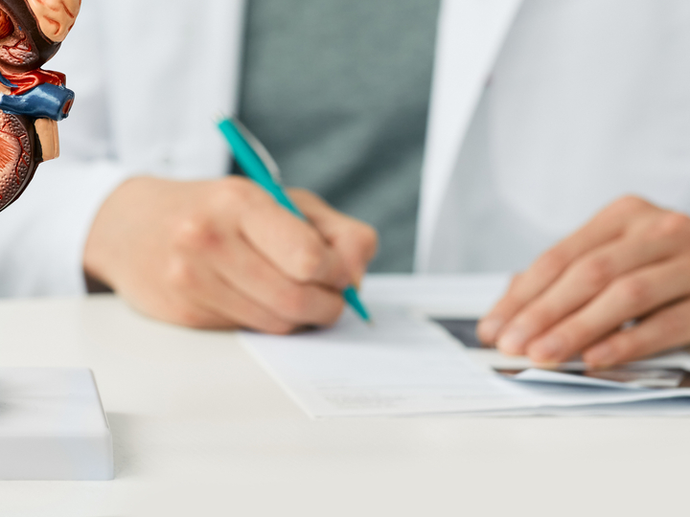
will need to grip the teal pen, how wide is it
In m, please. Roughly is fine.
0.01m
